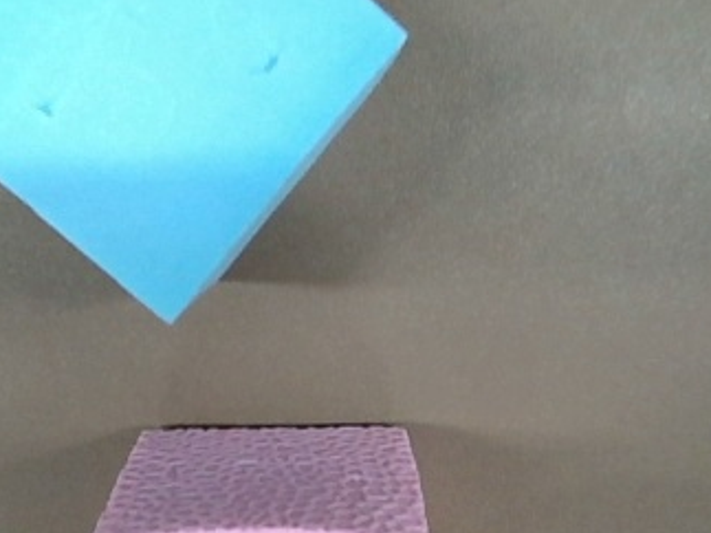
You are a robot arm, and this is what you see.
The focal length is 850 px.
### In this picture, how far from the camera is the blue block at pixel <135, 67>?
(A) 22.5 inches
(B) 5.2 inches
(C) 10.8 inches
(B) 5.2 inches

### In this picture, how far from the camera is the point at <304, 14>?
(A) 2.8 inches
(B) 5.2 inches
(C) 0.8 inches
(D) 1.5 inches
(B) 5.2 inches

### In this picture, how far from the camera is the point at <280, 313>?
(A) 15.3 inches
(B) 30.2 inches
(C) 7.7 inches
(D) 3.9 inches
(C) 7.7 inches

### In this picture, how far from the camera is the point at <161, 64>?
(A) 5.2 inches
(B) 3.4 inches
(A) 5.2 inches

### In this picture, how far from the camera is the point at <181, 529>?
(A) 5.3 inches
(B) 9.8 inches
(A) 5.3 inches

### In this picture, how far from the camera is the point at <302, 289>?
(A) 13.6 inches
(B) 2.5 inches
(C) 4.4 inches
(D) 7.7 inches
(D) 7.7 inches

